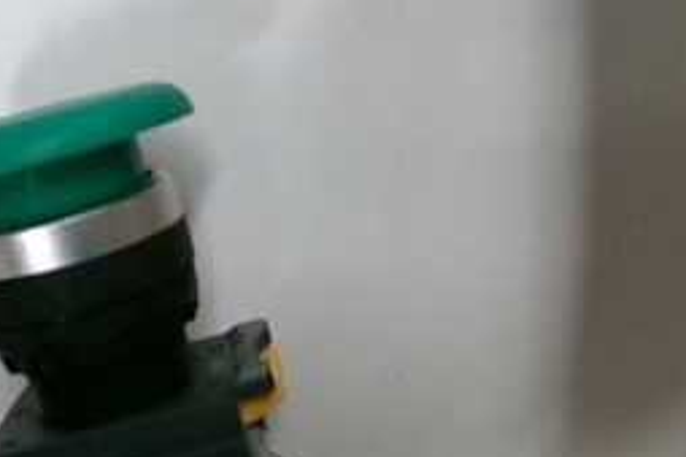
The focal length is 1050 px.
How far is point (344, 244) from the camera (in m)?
0.192
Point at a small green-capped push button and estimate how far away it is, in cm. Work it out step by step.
Position in the image: (49, 163)
Opposite edges: (32, 109), (64, 218)
Size in the image = sqrt((64 - 32)^2 + (218 - 109)^2) = 114 px
Actual size: about 1.4 cm
Depth = focal length * actual size / size in the image = 1050 * 1.4 / 114 = 12.9 cm
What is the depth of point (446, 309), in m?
0.194
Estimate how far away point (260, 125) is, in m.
0.191
